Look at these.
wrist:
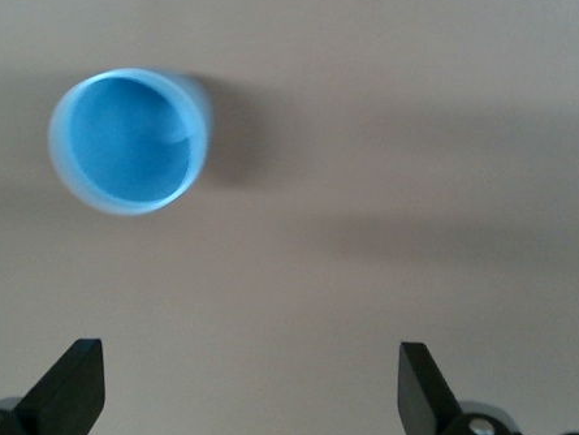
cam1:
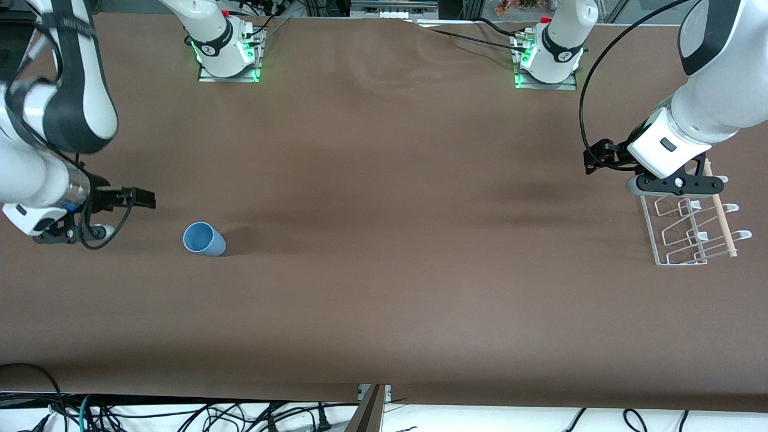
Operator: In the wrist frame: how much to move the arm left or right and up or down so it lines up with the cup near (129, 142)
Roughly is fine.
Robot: 4 inches left / 2 inches up
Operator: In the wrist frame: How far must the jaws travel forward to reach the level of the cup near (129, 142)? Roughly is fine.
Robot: approximately 8 inches
